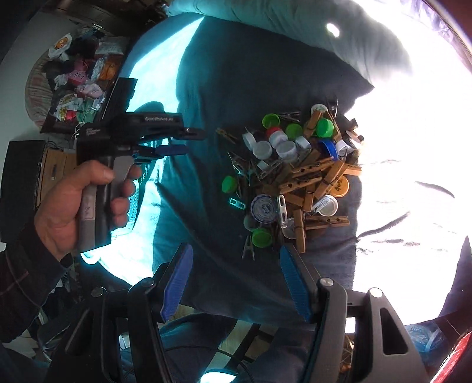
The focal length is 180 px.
> Does the green cap @ <261, 238> measure under 7.1 cm across?
yes
> the move from the green cap @ <261, 238> to the wooden clothespin @ <297, 213> in camera left/right, up/down, forward/back? I need it in cm.
right 4.2 cm, up 3.7 cm, back 2.8 cm
